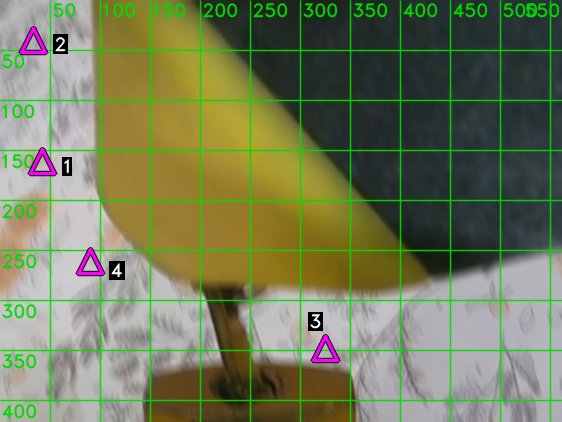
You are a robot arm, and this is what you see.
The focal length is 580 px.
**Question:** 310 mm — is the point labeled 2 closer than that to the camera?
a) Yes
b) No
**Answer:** b

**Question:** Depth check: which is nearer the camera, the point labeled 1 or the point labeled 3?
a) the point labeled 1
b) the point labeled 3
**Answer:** b

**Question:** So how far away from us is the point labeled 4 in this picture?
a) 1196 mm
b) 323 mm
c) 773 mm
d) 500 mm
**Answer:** b

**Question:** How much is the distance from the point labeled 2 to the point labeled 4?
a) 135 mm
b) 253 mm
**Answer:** b

